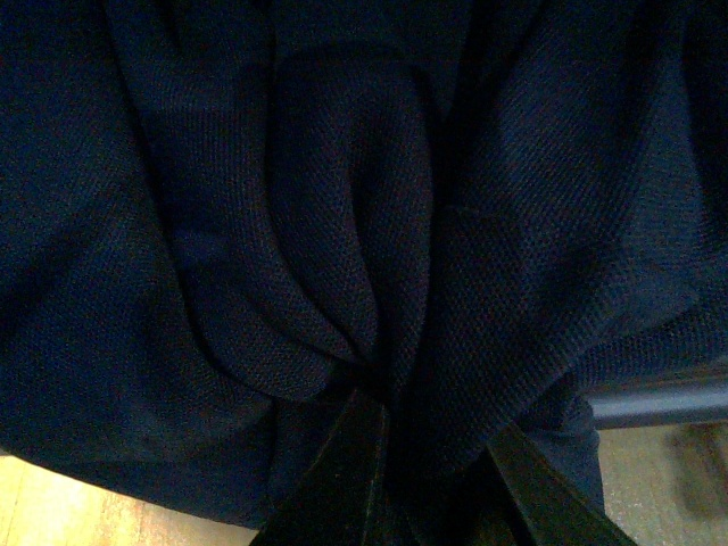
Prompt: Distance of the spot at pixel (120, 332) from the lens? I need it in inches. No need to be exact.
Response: About 3 inches from the camera.

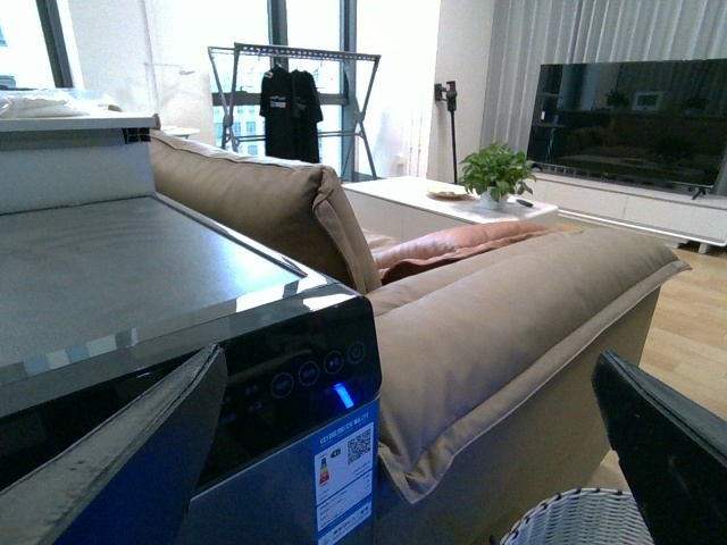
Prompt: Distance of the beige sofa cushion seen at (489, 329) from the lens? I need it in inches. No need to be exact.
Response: About 24 inches from the camera.

